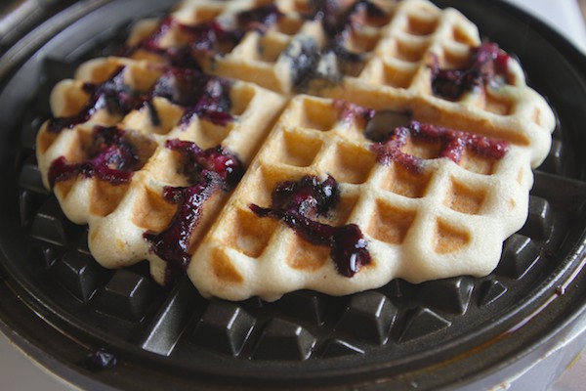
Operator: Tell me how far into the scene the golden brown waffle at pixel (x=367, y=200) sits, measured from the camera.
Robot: The camera sees the golden brown waffle at pixel (x=367, y=200) at a depth of 30.0 cm.
